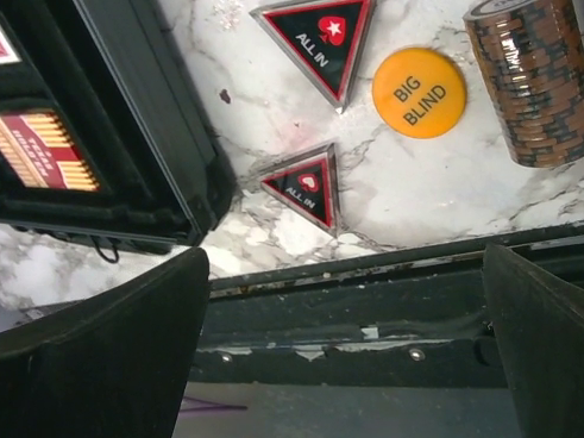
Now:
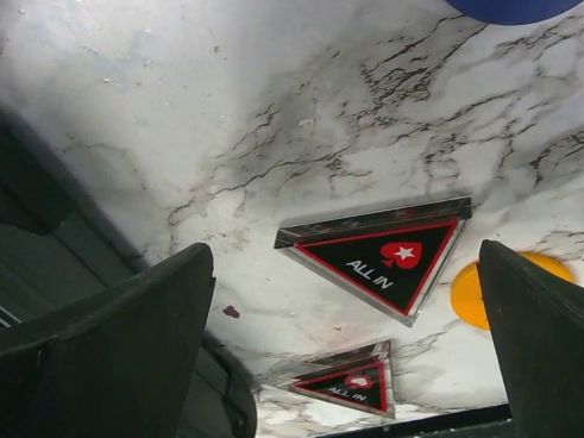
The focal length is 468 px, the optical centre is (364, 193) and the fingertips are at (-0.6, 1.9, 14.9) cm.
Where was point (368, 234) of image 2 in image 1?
[309, 6]
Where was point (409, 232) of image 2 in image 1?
[336, 6]
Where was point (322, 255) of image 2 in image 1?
[281, 26]
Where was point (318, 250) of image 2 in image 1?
[278, 21]
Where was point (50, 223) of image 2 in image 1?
out of view
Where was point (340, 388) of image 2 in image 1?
[295, 189]
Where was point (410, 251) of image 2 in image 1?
[338, 27]
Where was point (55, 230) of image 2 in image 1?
out of view
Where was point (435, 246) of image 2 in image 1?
[354, 23]
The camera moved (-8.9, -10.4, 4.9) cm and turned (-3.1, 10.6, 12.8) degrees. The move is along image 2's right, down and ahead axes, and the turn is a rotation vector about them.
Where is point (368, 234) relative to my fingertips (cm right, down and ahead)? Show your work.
In image 1: (309, 6)
Lens distortion: small
Without the rotation = (309, 6) rotated by (3.1, -10.6, -12.8) degrees = (170, -6)
Parallax in y = -6 - 234 = -240 px
Pixels from centre = -6 - 193 = -199 px
Depth = (focal length * move down - pixels from centre * move ahead) / parallax = (468 * (-10.4) - (-199) * 4.9) / (-240) = (-4867.2 - (-975.1)) / (-240) = -3892.1 / (-240) = 16.2 cm
Right of the camera = (x - centre x) * depth / focal length = (368 - 364) * 16.2 / 468 = 0.1 cm
Down from the camera = (y - centre y) * depth / focal length = (234 - 193) * 16.2 / 468 = 1.4 cm
From the fingertips = (right, down, depth) - fingertips = (0.1, 1.4, 16.2) - (-0.6, 1.9, 14.9) = (0.7, -0.5, 1.3) cm
Between the fingers? maybe
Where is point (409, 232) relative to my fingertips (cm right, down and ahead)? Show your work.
In image 1: (336, 6)
Lens distortion: small
Without the rotation = (336, 6) rotated by (3.1, -10.6, -12.8) degrees = (199, -10)
Parallax in y = -10 - 232 = -242 px
Pixels from centre = -10 - 193 = -203 px
Depth = (focal length * move down - pixels from centre * move ahead) / parallax = (468 * (-10.4) - (-203) * 4.9) / (-242) = (-4867.2 - (-994.7)) / (-242) = -3872.5 / (-242) = 16.0 cm
Right of the camera = (x - centre x) * depth / focal length = (409 - 364) * 16.0 / 468 = 1.5 cm
Down from the camera = (y - centre y) * depth / focal length = (232 - 193) * 16.0 / 468 = 1.3 cm
From the fingertips = (right, down, depth) - fingertips = (1.5, 1.3, 16.0) - (-0.6, 1.9, 14.9) = (2.1, -0.6, 1.1) cm
Between the fingers? maybe
